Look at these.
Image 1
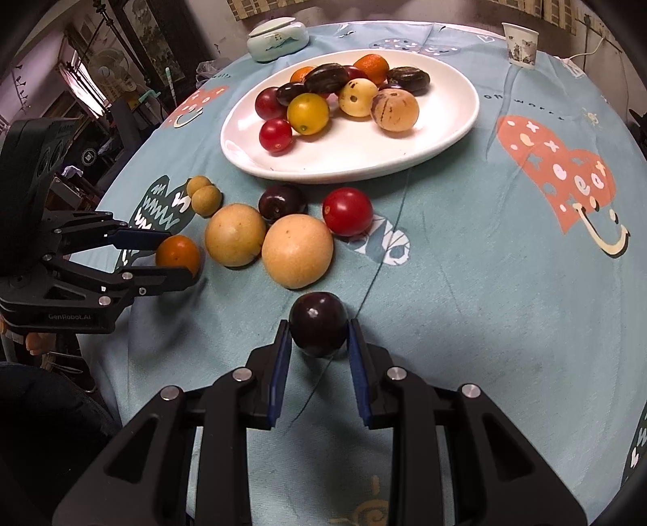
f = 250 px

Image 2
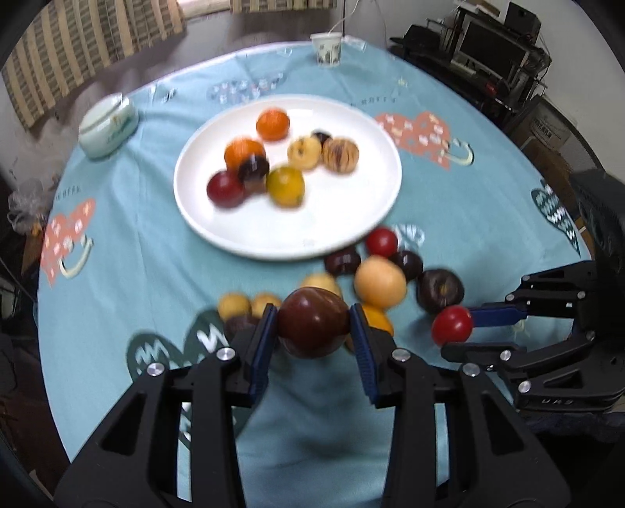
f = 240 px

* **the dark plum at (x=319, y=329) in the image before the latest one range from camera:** 10.3 cm
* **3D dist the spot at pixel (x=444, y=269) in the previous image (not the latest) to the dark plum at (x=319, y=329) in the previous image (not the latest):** 8.3 cm
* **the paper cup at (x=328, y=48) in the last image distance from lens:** 38.9 cm
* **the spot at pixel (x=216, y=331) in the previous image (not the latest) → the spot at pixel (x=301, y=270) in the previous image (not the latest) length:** 7.5 cm
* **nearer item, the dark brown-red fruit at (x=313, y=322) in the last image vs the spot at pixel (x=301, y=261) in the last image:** The dark brown-red fruit at (x=313, y=322) in the last image
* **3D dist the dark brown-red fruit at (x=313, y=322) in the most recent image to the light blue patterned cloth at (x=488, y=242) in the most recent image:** 25.4 cm
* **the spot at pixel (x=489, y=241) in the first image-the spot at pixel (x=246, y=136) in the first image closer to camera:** The spot at pixel (x=489, y=241) in the first image
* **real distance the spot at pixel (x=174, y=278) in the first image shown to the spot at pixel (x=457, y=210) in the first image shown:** 19.4 cm
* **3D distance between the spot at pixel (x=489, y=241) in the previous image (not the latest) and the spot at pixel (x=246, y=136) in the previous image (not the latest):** 24.0 cm
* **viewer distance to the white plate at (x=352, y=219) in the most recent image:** 23.3 cm
